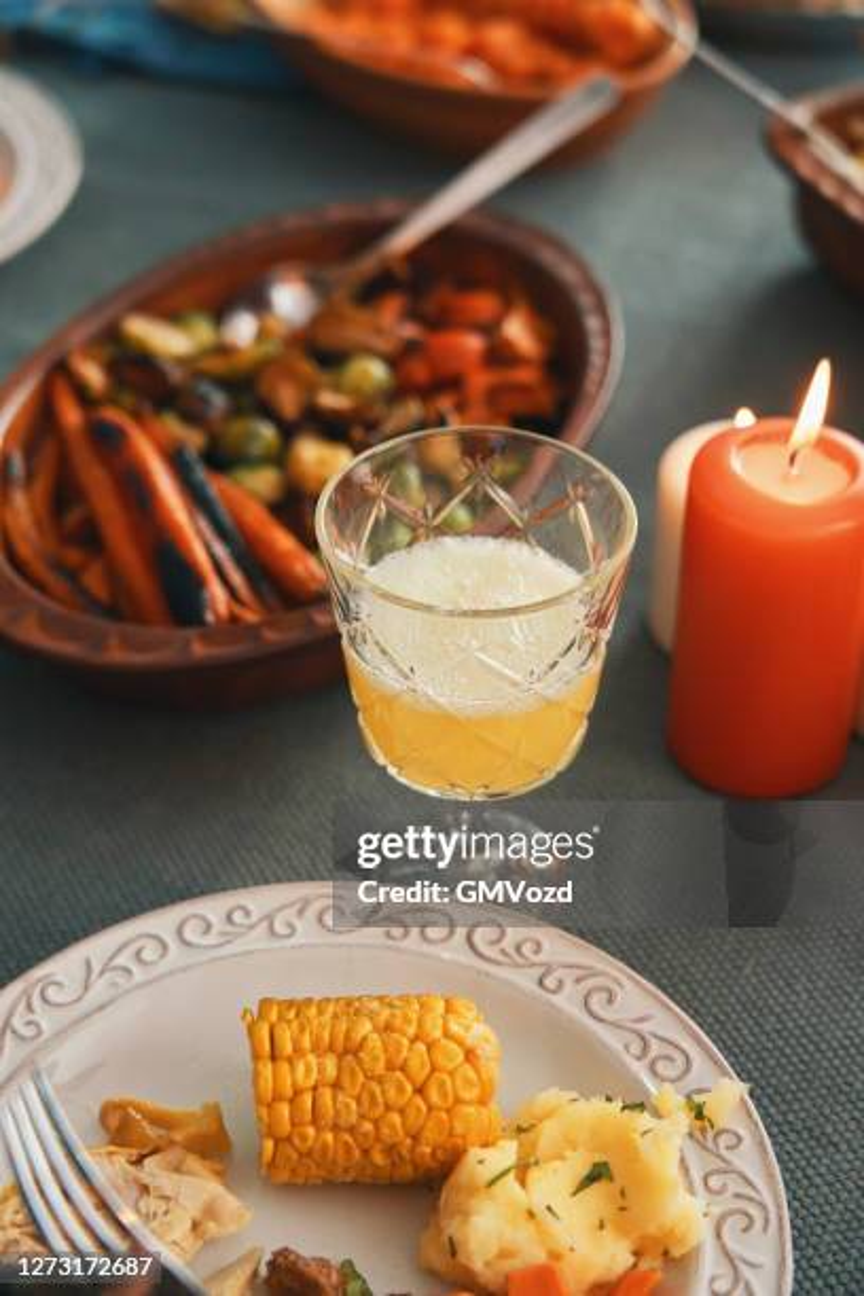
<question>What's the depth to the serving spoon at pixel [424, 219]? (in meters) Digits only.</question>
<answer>1.009</answer>
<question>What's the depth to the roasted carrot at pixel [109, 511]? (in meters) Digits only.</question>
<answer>0.875</answer>
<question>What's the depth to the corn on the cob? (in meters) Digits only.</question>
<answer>0.682</answer>
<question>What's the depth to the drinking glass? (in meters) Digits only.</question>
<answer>0.769</answer>
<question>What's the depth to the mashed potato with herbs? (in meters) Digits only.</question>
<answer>0.659</answer>
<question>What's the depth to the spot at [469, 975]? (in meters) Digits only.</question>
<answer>0.731</answer>
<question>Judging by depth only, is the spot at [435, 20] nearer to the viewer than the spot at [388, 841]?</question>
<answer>Nope</answer>
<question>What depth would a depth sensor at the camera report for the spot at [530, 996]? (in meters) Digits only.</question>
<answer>0.724</answer>
